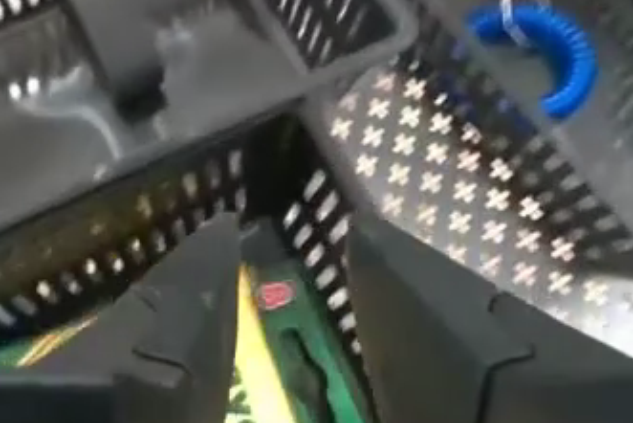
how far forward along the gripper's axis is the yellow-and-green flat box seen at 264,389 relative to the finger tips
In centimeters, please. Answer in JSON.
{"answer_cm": 3.2}
